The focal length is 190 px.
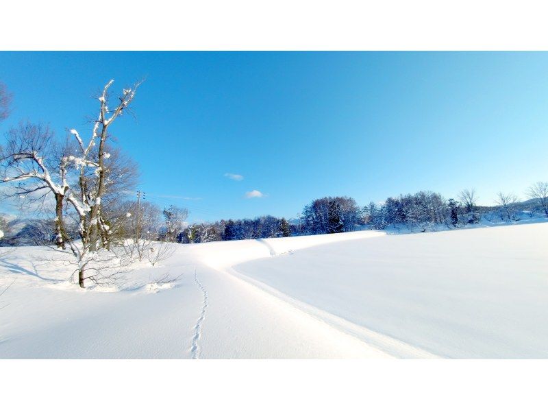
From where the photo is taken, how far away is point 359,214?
56969mm

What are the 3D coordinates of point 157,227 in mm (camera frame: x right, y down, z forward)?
(-10046, 1974, 16484)

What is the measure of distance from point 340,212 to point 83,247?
1918 inches

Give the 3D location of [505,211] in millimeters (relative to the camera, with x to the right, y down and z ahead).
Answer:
(48094, 1350, 39750)

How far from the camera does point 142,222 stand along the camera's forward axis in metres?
13.4

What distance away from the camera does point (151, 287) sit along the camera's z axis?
5.44m

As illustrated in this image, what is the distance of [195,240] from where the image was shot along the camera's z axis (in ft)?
158

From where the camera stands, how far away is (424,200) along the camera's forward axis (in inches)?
1908

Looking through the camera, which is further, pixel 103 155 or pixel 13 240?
pixel 13 240

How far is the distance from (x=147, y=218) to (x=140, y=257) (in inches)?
181

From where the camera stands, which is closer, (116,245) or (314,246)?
(116,245)

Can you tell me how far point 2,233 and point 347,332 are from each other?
7.75 meters

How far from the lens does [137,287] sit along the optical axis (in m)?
5.89

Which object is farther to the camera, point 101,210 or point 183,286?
point 101,210

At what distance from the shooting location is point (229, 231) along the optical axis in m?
59.3

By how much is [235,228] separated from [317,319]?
58.7 metres

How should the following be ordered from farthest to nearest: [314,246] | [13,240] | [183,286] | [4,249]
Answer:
[314,246] > [13,240] > [4,249] > [183,286]

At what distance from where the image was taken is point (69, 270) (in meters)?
8.31

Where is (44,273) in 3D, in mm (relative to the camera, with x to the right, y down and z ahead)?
(-9004, 2705, 7531)

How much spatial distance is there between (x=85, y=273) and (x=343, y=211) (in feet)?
161

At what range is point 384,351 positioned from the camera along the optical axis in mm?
2387

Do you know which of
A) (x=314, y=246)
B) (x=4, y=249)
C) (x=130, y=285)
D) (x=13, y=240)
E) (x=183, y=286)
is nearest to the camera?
(x=183, y=286)

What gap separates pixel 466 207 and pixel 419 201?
896 cm
